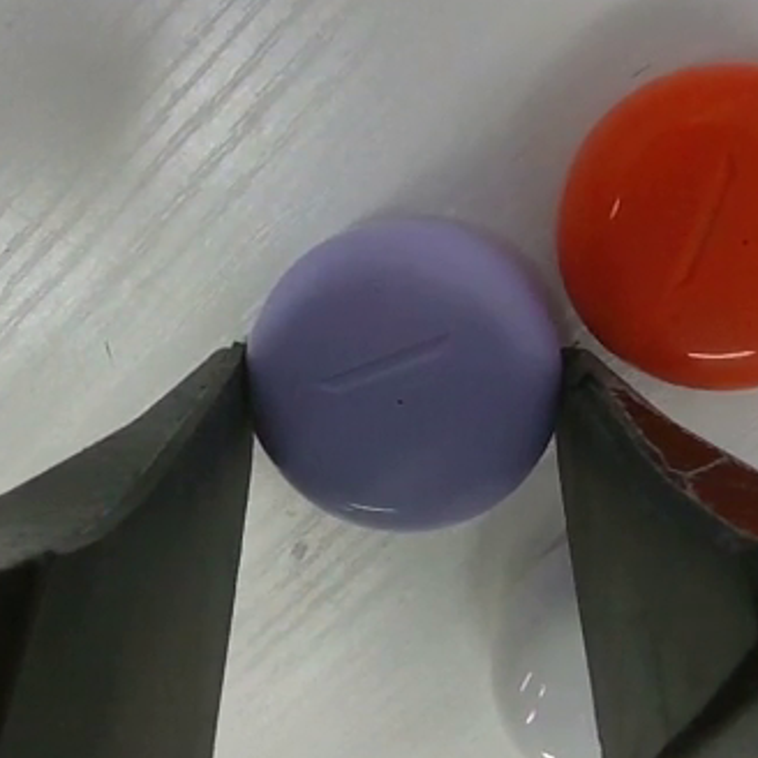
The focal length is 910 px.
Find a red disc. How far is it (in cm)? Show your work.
Pixel: (729, 202)
Endpoints: (725, 65), (725, 387)
Size in pixels = 387 − 65 = 322 px
True size ≈ 4.6 cm
Depth = focal length × true size ÷ size in pixels = 910 × 4.6 ÷ 322 = 13.0 cm
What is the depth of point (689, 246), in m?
0.127
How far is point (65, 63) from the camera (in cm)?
14.2
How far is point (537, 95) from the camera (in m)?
0.142
